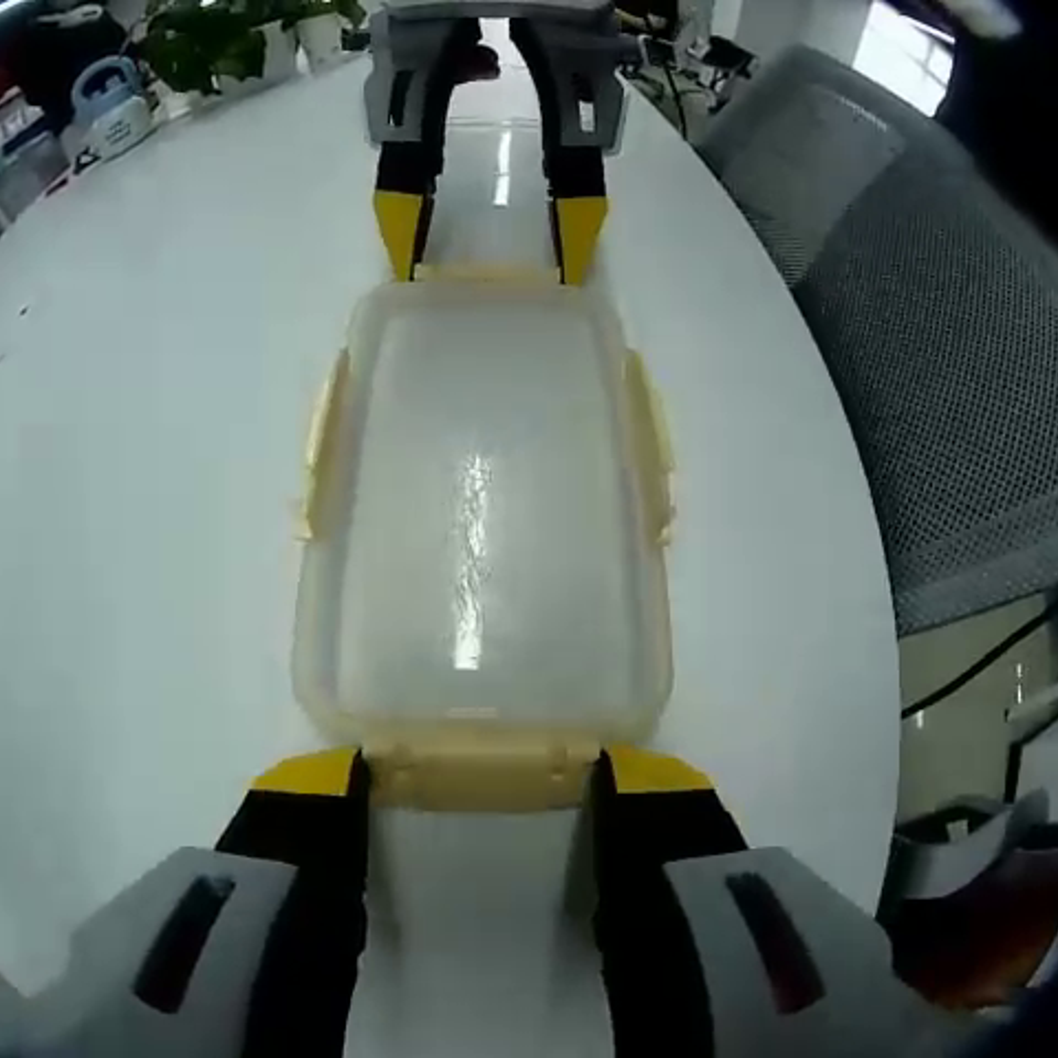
[request] The container @ 490,508 width?
a: 16.8 cm
b: 11.6 cm
[reply] b
[request] distance camera the container @ 490,508
a: 13.9 cm
b: 8.4 cm
[reply] a
